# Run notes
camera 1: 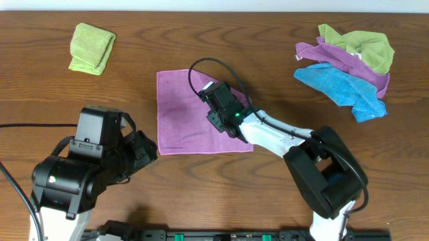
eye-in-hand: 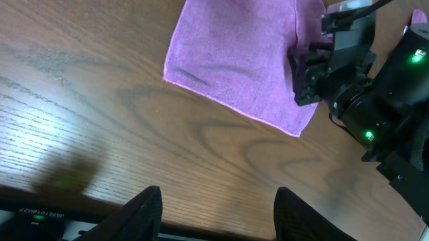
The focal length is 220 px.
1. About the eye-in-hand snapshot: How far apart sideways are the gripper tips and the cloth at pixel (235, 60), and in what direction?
It comes to 30 millimetres to the right.
